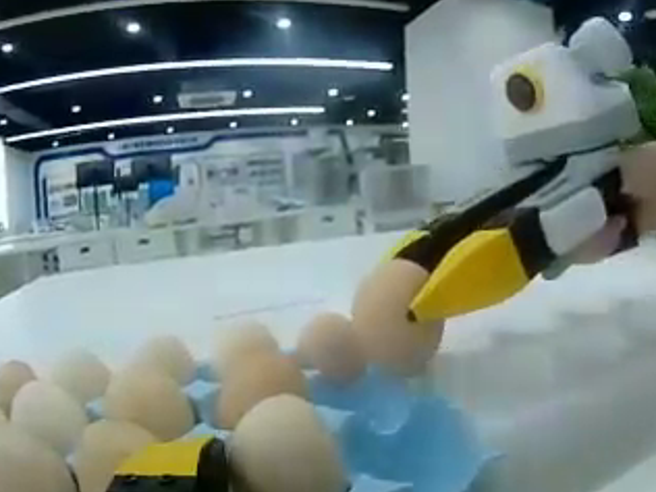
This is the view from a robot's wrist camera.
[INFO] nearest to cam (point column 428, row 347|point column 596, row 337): point column 428, row 347
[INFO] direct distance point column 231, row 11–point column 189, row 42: 76.1cm
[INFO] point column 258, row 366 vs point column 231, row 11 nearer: point column 258, row 366
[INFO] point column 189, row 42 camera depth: 445.1cm
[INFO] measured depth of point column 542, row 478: 13.7cm
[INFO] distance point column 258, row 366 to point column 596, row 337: 18.3cm
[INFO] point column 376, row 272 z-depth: 19.0cm
